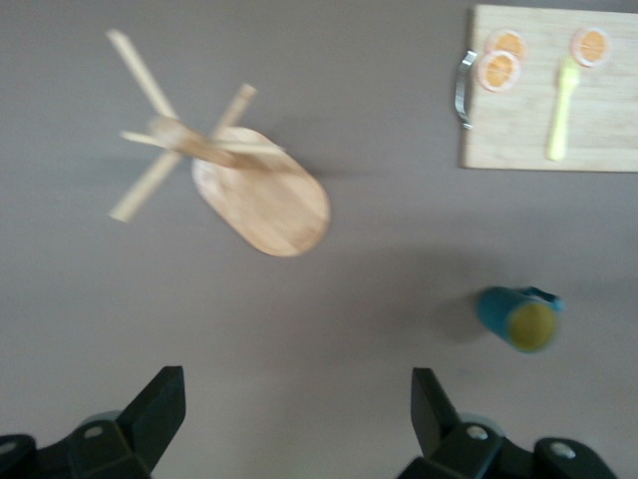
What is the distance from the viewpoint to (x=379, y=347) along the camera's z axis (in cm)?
65.1

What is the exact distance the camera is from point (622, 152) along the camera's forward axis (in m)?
0.628

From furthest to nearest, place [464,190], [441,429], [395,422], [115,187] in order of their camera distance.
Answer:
[395,422] → [464,190] → [115,187] → [441,429]

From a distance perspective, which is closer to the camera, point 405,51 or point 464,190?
point 405,51

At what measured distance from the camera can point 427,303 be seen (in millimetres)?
648

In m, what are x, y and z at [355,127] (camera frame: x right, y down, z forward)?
(0.051, -0.179, 0.592)

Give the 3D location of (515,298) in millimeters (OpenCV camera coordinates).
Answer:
(296, 84, 587)

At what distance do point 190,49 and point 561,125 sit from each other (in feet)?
1.892

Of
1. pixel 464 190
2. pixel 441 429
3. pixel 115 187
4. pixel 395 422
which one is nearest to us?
pixel 441 429

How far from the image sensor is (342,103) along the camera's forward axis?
0.585 meters

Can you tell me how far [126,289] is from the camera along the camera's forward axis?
59.4cm

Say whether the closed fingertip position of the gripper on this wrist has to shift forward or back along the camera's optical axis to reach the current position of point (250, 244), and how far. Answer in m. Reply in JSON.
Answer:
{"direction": "forward", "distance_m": 0.438}

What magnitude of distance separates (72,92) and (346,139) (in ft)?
1.309

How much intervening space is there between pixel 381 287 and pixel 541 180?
12.64 inches

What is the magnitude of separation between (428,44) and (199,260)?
0.482 m

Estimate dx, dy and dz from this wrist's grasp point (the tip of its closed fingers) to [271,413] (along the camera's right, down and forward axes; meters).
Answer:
(-0.075, 0.225, 0.487)

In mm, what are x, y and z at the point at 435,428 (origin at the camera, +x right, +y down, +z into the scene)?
(34, 56, 117)

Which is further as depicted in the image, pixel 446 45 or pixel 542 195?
pixel 542 195

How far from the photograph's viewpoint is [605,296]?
2.236 ft

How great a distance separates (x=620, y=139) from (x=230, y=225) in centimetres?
64.1

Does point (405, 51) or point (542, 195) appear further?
point (542, 195)

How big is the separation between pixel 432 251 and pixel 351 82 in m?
0.296

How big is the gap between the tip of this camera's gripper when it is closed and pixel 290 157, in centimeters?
45.9

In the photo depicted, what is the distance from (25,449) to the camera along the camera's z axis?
0.098 metres

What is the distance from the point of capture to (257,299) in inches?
24.30

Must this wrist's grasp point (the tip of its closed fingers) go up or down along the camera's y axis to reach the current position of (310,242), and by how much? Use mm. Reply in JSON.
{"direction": "up", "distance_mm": 63}

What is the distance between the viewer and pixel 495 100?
1.940 feet
